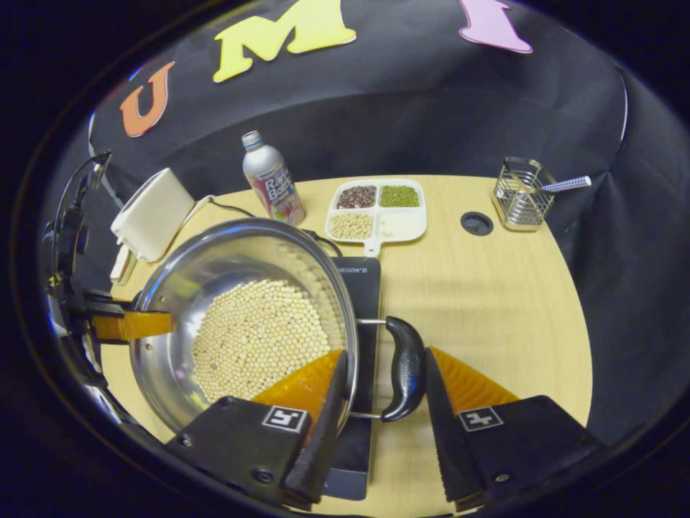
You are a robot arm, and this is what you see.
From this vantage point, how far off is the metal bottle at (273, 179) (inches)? 12 inches
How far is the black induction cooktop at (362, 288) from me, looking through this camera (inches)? 9 inches
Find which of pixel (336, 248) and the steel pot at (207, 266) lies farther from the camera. pixel (336, 248)
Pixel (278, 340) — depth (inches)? 8 inches
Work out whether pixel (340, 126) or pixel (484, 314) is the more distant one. pixel (340, 126)
